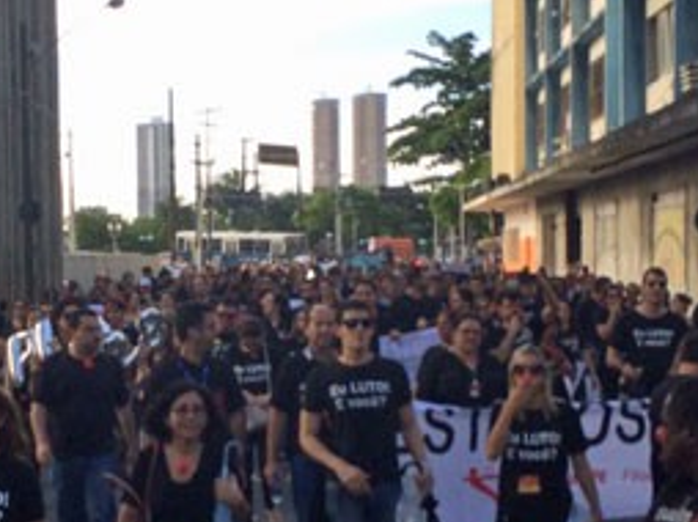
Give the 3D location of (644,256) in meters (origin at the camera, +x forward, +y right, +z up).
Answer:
(38.91, 7.22, 0.08)

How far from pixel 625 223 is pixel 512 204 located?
2020cm

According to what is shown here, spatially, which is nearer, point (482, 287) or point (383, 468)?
point (383, 468)

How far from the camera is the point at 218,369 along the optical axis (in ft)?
35.5

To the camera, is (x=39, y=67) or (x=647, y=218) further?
(x=39, y=67)

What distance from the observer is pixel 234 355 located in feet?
43.1

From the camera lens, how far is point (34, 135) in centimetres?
4560

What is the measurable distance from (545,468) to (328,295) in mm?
12137

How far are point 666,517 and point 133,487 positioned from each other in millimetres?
3078

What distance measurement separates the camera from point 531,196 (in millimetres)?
53920

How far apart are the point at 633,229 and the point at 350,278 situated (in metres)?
11.8

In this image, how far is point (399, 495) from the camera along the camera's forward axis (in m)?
8.28

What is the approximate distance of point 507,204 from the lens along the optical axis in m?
61.5

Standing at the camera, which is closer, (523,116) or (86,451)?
(86,451)

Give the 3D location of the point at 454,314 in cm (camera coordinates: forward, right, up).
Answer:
(1440, 97, -50)

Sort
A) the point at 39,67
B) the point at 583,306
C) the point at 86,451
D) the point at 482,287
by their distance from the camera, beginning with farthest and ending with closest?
1. the point at 39,67
2. the point at 482,287
3. the point at 583,306
4. the point at 86,451

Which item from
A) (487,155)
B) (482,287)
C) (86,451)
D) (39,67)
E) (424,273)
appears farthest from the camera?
(487,155)

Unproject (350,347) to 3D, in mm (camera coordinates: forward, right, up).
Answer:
(8277, 5, -464)

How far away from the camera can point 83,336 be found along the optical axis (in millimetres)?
9839

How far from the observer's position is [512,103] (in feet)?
200

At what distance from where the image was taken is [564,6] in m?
51.4

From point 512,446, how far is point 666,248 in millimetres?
28869

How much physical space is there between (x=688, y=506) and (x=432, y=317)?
57.1 ft
